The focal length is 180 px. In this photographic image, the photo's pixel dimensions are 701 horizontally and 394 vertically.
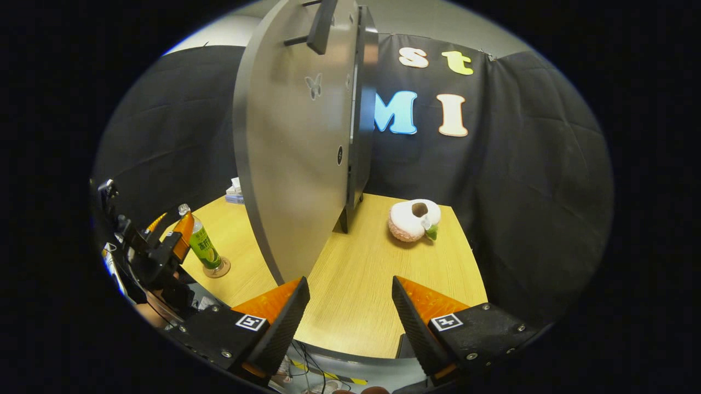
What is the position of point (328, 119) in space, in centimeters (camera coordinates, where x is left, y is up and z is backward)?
(3.7, 14.9, -25.1)

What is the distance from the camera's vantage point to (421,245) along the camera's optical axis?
1.656ft

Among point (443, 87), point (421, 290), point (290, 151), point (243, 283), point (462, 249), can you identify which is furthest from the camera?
point (443, 87)

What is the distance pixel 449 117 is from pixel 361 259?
0.91 m

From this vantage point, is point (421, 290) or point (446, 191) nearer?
point (421, 290)

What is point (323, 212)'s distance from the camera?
319 mm

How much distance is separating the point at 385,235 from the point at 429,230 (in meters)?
0.14

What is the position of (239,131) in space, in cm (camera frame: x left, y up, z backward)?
(8.4, 5.9, -10.2)

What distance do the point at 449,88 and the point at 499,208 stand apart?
31.00 inches

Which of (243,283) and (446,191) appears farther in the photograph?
(446,191)

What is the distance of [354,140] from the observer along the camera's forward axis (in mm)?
407

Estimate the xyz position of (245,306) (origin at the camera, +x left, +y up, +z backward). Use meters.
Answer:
(0.071, -0.081, -0.081)

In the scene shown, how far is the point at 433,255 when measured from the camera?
1.496ft

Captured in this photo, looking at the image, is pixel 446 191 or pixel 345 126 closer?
pixel 345 126

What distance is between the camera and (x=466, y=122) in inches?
28.48

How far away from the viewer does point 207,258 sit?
30.7 centimetres

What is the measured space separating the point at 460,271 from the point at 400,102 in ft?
3.00

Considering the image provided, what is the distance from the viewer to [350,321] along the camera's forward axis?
10.65 inches

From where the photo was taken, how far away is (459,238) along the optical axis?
0.52m

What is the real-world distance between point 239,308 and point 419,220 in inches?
20.80

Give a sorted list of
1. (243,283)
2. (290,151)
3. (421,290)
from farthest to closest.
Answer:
(243,283)
(290,151)
(421,290)

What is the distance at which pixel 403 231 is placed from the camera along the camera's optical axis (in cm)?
49.2

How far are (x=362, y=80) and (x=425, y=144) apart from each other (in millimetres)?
612
